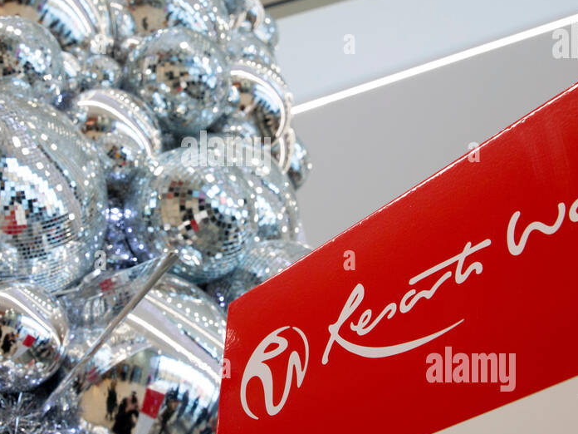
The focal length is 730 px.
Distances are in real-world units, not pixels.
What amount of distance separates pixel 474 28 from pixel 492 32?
0.07 meters

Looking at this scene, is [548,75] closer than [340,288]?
No

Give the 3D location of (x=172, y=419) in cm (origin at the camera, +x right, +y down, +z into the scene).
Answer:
(-10, 17, 61)

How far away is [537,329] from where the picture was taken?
31 cm

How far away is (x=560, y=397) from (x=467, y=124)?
103 inches

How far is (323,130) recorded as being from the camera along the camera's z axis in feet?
8.91

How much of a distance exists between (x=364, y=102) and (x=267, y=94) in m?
1.60

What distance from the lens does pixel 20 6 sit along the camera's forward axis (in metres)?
0.88

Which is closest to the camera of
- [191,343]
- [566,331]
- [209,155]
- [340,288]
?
[566,331]

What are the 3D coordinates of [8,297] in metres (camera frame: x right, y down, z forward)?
(-0.23, 0.07, 0.60)

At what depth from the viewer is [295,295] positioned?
37cm

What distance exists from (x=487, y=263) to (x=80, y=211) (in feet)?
1.42

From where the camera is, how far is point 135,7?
1.04 meters

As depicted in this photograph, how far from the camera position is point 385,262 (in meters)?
0.35

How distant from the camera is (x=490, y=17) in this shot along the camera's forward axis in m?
2.96

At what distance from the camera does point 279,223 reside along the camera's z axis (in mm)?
922

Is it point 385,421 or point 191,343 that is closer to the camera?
point 385,421

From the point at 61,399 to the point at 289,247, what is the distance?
0.33 m

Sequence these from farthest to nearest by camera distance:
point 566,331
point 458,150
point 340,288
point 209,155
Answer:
1. point 458,150
2. point 209,155
3. point 340,288
4. point 566,331

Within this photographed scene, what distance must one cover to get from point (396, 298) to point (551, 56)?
9.15ft

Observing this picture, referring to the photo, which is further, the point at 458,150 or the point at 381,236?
the point at 458,150

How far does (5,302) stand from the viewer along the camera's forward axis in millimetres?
592

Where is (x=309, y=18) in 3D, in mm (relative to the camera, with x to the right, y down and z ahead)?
(85, -843, 3103)
